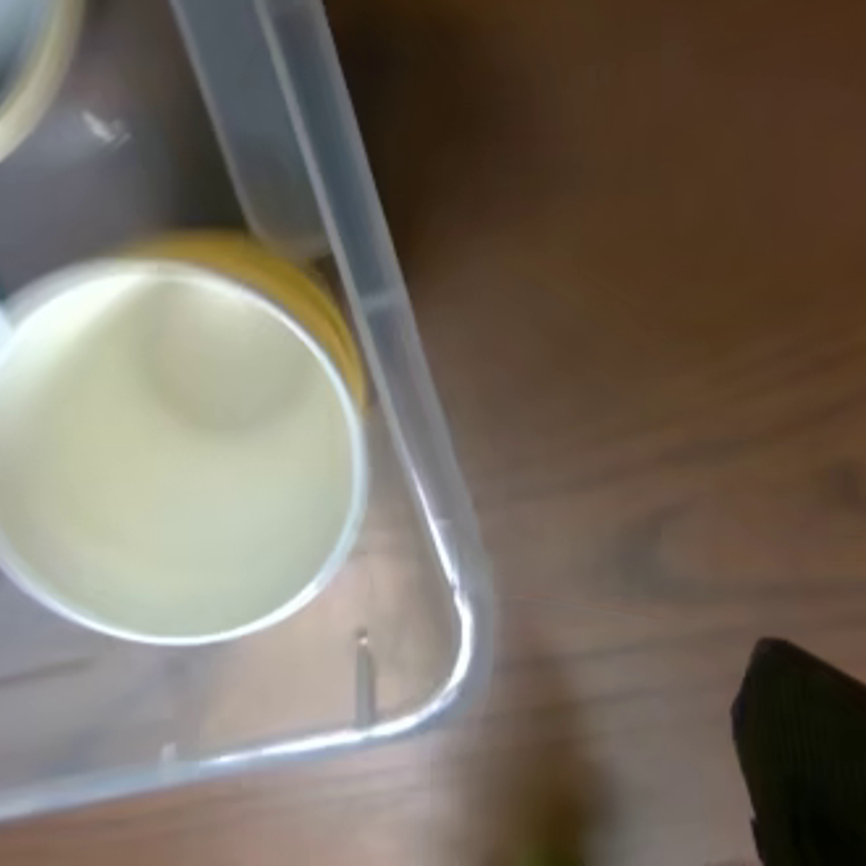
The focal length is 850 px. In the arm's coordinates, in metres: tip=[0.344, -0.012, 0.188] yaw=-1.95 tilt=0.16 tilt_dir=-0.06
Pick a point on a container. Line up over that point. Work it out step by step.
Container: at (90, 717)
Going straight down, the gripper lands at: (338, 474)
Error right in the picture ≈ -0.103 m
Error up in the picture ≈ -0.162 m
Picture right, in the arm's axes = (cos(yaw), sin(yaw)) = (cos(-1.95), sin(-1.95)) = (-0.370, -0.929)
Picture up, in the arm's axes = (-sin(yaw), cos(yaw)) = (0.929, -0.370)
Move = error right * picture right + error up * picture up = -0.103 * (-0.370, -0.929) + (-0.162) * (0.929, -0.370) = (-0.112, 0.156) m
New position = tip + move = (0.344, -0.012) + (-0.112, 0.156) = (0.232, 0.144) m
Distance to move = sqrt((-0.112)^2 + 0.156^2) = 0.192 m
Lined up already (within 0.02 m)? 0.192 >= 0.02, so no
